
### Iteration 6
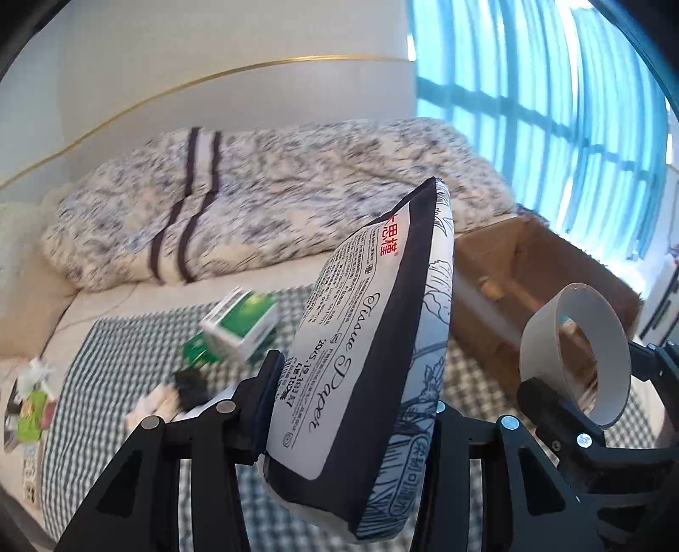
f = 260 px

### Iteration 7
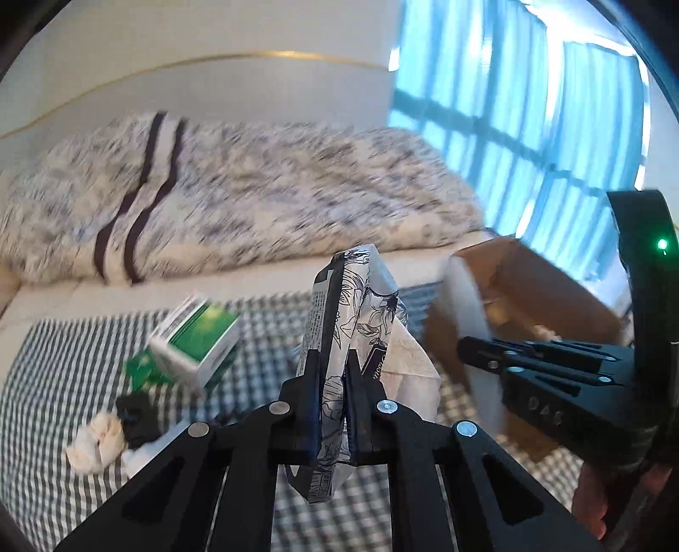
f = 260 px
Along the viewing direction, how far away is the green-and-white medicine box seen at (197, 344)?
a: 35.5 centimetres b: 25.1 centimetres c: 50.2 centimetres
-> b: 25.1 centimetres
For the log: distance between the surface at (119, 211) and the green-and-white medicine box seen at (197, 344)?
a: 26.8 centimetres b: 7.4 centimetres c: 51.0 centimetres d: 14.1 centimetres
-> c: 51.0 centimetres
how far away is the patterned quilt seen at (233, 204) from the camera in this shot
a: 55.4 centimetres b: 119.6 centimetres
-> a: 55.4 centimetres
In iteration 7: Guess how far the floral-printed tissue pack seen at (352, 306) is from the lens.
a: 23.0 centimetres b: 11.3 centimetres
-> b: 11.3 centimetres
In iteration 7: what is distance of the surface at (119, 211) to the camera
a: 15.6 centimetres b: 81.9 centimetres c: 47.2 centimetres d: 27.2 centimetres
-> c: 47.2 centimetres
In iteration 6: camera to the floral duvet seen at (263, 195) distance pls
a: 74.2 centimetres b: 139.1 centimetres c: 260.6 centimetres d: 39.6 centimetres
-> a: 74.2 centimetres
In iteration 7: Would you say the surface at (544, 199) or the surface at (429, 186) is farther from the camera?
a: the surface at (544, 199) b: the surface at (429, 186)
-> a: the surface at (544, 199)
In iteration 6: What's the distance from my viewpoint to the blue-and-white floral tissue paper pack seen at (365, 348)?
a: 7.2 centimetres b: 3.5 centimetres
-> a: 7.2 centimetres
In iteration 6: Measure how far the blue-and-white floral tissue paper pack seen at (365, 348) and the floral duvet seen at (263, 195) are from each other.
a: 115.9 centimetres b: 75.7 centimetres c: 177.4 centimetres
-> b: 75.7 centimetres
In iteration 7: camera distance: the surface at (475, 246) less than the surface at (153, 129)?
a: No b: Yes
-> b: Yes
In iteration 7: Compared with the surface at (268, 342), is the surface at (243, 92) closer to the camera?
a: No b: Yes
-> a: No
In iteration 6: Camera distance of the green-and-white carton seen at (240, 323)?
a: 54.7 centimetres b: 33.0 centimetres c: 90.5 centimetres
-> b: 33.0 centimetres
